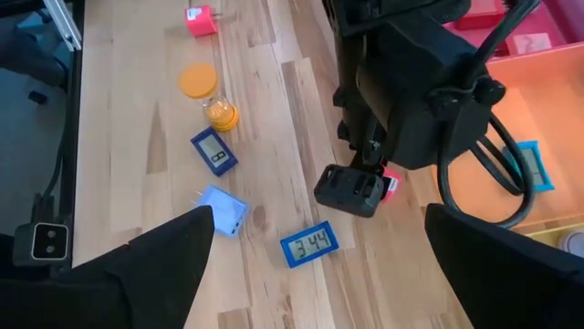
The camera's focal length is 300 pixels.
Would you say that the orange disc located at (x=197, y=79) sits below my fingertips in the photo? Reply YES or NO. NO
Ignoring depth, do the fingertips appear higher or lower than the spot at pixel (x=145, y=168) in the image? lower
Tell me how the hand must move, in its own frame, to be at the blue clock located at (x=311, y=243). right 0.6 centimeters, then down 15.4 centimeters, then forward 19.8 centimeters
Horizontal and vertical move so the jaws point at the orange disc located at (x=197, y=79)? left 12.3 centimeters, then up 2.9 centimeters
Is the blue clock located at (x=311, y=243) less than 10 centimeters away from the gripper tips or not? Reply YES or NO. NO
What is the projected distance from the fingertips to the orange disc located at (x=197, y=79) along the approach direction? around 24.8 centimeters
